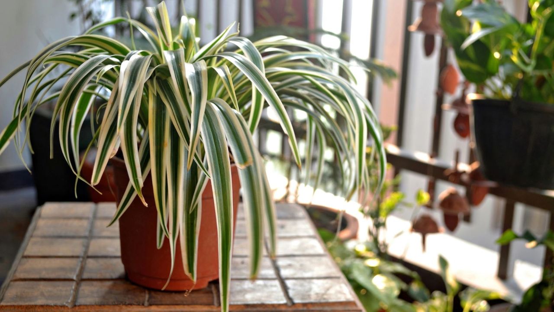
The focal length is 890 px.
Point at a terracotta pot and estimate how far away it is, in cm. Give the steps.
Location: (160, 259)
Endpoints: (118, 201), (217, 267)
Span in pixels = sqrt((217 - 118)^2 + (267 - 201)^2) = 119 px
Physical span: about 15.7 cm
Distance = focal length * physical span / span in pixels = 890 * 15.7 / 119 = 117.4 cm
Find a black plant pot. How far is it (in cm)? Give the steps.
Location: (54, 167)
Endpoints: (42, 108), (62, 201)
Span in pixels = sqrt((62 - 42)^2 + (201 - 108)^2) = 95 px
Physical span: about 24.8 cm
Distance = focal length * physical span / span in pixels = 890 * 24.8 / 95 = 232.3 cm
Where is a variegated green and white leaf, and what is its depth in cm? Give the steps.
Location: (197, 102)
Endpoints: (189, 167), (199, 61)
Span in pixels = sqrt((199 - 189)^2 + (167 - 61)^2) = 106 px
Physical span: about 12.1 cm
Distance = focal length * physical span / span in pixels = 890 * 12.1 / 106 = 101.6 cm
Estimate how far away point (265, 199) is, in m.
0.95
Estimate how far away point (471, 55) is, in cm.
150.5
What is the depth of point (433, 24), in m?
1.72
